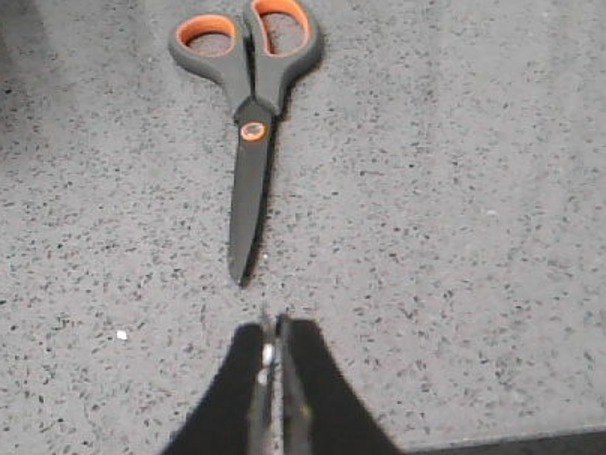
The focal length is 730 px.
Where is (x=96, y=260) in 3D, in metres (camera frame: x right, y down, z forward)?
(-0.081, 0.013, 0.287)

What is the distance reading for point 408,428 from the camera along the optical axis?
0.229 m

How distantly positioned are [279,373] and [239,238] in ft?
0.600

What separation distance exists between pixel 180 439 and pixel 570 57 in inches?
12.61

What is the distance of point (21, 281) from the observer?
0.928 ft

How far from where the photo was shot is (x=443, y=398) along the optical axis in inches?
9.22

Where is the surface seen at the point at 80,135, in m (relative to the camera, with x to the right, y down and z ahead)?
(-0.106, -0.043, 0.344)

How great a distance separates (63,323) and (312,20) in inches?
8.02

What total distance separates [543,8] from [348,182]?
163 millimetres

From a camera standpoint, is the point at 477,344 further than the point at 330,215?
No

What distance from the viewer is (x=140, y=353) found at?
255 mm

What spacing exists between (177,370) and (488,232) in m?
0.124

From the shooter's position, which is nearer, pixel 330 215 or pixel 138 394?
pixel 138 394

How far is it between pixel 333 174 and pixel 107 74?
147 millimetres

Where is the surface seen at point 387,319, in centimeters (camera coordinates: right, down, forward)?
(2.9, 3.1, 25.6)

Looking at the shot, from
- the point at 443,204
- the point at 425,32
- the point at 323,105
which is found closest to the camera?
the point at 443,204

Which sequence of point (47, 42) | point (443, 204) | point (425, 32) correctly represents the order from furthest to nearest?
point (47, 42) > point (425, 32) > point (443, 204)

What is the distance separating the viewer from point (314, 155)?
0.319 metres

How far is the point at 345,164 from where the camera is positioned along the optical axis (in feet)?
1.028

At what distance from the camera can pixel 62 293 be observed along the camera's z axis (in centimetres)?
27.7

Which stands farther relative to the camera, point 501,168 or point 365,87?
point 365,87

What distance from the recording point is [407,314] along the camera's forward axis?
0.842 ft

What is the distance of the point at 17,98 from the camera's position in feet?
1.213
